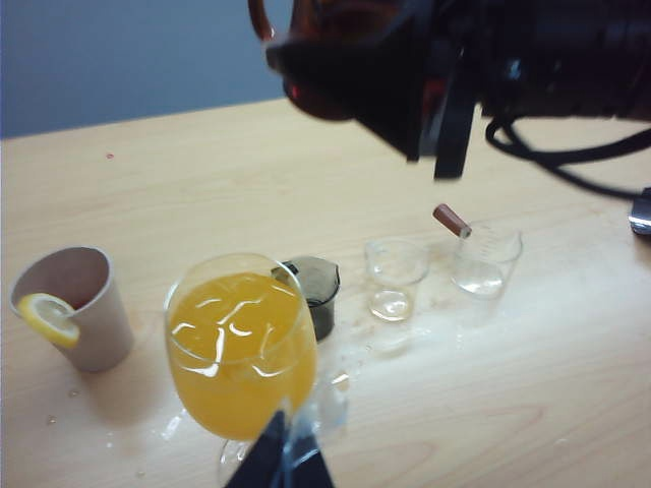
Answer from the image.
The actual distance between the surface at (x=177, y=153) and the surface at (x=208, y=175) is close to 0.071 m.
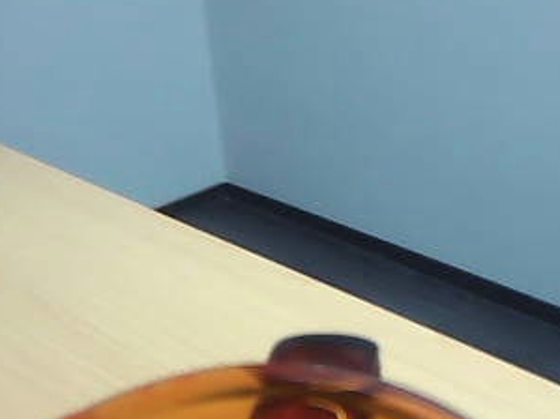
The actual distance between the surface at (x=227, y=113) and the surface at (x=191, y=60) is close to 0.196 m.
